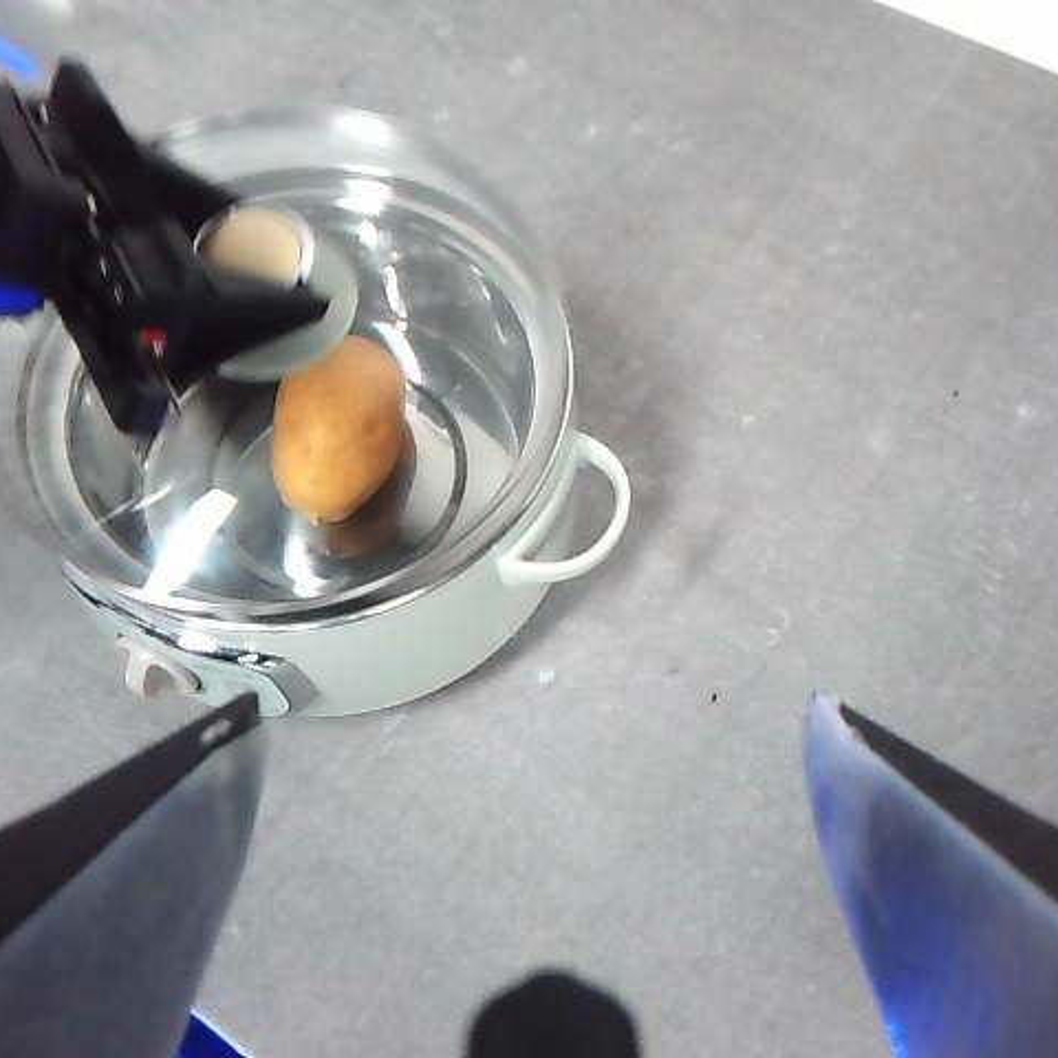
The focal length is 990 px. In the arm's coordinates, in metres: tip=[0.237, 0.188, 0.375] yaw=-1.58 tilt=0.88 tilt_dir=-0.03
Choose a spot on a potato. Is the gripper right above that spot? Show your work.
Potato: pixel (340, 430)
Going straight down, the gripper lands at: (503, 971)
Offset right in the picture ≈ -0.081 m
Offset up in the picture ≈ 0.212 m
Picture right, in the arm's axes = (cos(yaw), sin(yaw)) = (cos(-1.58), sin(-1.58)) = (-0.009, -1.000)
Picture up, in the arm's axes = (-sin(yaw), cos(yaw)) = (1.000, -0.009)
Move = offset right × picture right + offset up × picture up = -0.081 × (-0.009, -1.000) + 0.212 × (1.000, -0.009) = (0.213, 0.079) m
Target = tip + move = (0.237, 0.188) + (0.213, 0.079) = (0.450, 0.267) m
Length of the move = √(0.213² + 0.079²) = 0.227 m
Lined up (within 0.02 m)? 0.227 ≥ 0.02, so no
